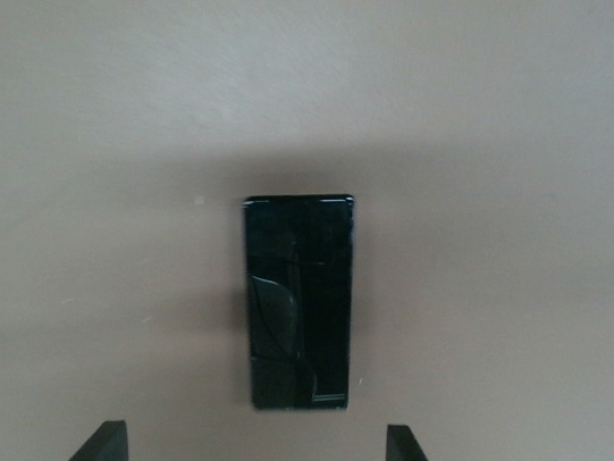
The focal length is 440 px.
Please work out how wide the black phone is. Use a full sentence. A grasp on the black phone requires a jaw opening of about 6.9 cm.
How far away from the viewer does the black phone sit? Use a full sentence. In camera coordinates, the black phone has a depth of 28.0 cm.
